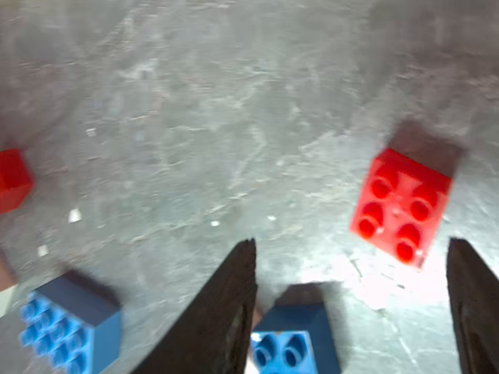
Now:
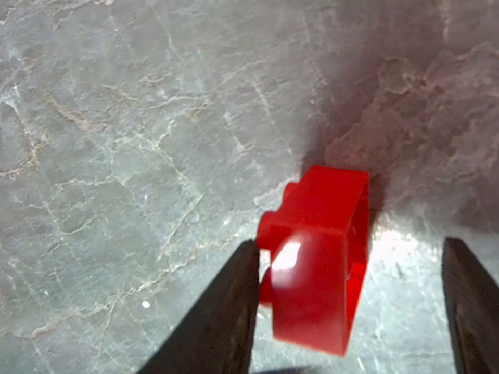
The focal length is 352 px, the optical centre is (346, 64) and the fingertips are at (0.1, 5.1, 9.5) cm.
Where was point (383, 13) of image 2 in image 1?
[398, 23]
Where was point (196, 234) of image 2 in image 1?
[258, 171]
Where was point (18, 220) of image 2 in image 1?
[138, 153]
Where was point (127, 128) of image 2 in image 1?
[222, 91]
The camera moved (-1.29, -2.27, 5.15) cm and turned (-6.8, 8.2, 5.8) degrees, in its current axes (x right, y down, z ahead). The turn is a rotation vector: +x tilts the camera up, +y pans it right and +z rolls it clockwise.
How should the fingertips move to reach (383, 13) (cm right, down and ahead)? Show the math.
Same point in image 1: (398, 23)
Lens distortion: small
With the camera's turn undone = (398, 23) rotated by (6.8, -8.2, -5.8) degrees = (341, -22)
Disparity in x = 341 - 383 = -42 px
Pixels from centre = 341 - 346 = -5 px
Depth = (focal length × move right - pixels from centre × move ahead) / disparity = (352 × (-1.29) - (-5) × 5.15) / (-42) = (-454.08 - (-25.75)) / (-42) = -428.33 / (-42) = 10.2 cm
Right of the camera = (x - centre x) × depth / focal length = (383 - 346) × 10.2 / 352 = 1.1 cm
Down from the camera = (y - centre y) × depth / focal length = (13 - 64) × 10.2 / 352 = -1.5 cm
Offset = (right, down, depth) - fingertips = (1.1, -1.5, 10.2) - (0.1, 5.1, 9.5) = (1.0, -6.6, 0.7) cm
Between the fingers? no
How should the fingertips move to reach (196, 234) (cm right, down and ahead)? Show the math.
Same point in image 1: (258, 171)
Lens distortion: small
With the camera's turn undone = (258, 171) rotated by (6.8, -8.2, -5.8) degrees = (215, 141)
Disparity in y = 141 - 234 = -93 px
Pixels from centre = 141 - 64 = 77 px
Depth = (focal length × move down - pixels from centre × move ahead) / disparity = (352 × (-2.27) - 77 × 5.15) / (-93) = (-799.04 - 396.55) / (-93) = -1195.59 / (-93) = 12.9 cm
Right of the camera ≈ -5.5 cm
Down from the camera ≈ 5.8 cm
Offset = (right, down, depth) - fingertips = (-5.5, 5.8, 12.9) - (0.1, 5.1, 9.5) = (-5.6, 0.7, 3.4) cm
Between the fingers? no
